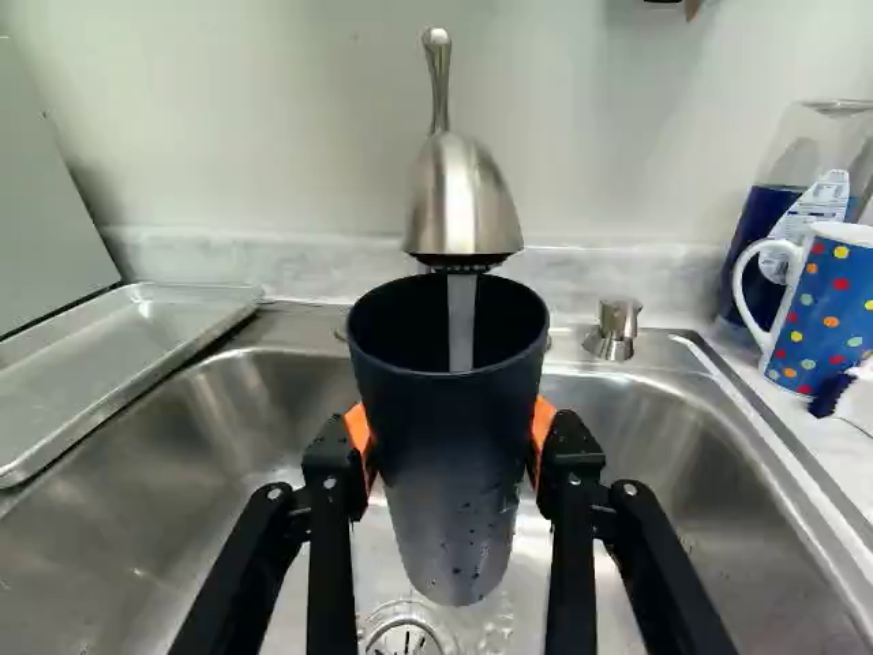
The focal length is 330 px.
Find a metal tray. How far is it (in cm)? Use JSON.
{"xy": [79, 365], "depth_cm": 35.2}
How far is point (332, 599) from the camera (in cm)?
8.7
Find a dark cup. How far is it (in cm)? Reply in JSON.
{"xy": [450, 430], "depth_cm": 10.3}
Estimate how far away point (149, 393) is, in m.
0.309
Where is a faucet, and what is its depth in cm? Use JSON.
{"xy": [610, 337], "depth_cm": 35.3}
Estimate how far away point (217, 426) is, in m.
0.372
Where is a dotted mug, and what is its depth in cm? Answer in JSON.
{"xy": [820, 335], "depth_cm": 27.1}
